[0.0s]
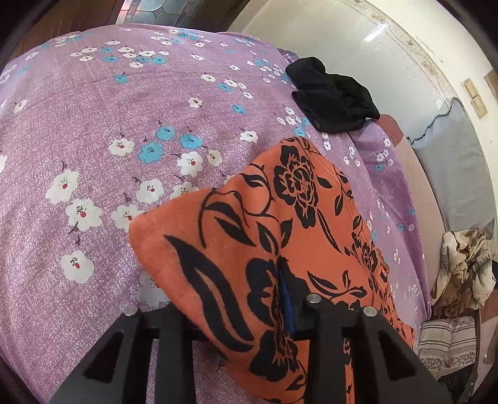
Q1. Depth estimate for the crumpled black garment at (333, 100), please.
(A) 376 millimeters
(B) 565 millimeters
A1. A

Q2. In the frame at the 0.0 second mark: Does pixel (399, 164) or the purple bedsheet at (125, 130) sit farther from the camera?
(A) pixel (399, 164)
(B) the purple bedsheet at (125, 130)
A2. A

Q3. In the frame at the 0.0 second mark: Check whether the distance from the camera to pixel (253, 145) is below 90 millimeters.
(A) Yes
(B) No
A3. B

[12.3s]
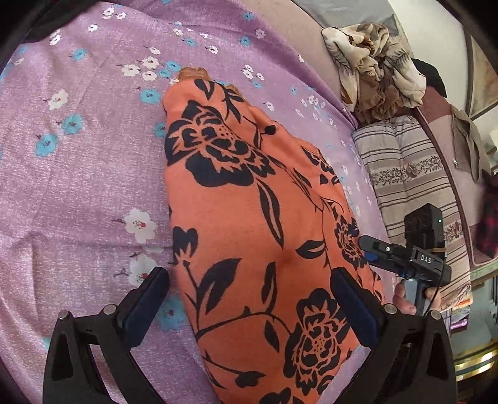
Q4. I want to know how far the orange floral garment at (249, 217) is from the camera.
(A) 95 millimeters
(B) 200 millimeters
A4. A

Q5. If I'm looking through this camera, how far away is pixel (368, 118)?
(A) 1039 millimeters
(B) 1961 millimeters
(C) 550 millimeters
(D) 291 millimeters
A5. C

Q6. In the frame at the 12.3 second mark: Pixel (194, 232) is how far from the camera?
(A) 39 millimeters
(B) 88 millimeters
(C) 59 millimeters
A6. B

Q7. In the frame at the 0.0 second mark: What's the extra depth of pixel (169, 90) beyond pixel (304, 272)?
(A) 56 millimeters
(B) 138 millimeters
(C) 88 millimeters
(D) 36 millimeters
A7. D

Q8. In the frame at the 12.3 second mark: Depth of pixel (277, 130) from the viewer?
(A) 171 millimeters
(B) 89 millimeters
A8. A

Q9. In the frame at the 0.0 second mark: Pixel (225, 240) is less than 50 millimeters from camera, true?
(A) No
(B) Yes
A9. A

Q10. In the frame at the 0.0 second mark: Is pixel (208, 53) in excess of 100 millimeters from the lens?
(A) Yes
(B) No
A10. A

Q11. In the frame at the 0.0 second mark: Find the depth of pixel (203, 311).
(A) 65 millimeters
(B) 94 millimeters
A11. A

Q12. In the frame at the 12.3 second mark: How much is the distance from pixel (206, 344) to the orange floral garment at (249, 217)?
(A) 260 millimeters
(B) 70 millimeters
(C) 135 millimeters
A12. B

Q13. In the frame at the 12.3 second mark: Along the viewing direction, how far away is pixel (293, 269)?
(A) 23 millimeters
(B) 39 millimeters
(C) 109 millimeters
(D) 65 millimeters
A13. C

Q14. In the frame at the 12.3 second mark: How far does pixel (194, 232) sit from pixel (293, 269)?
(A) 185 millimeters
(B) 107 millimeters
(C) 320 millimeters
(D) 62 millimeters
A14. D

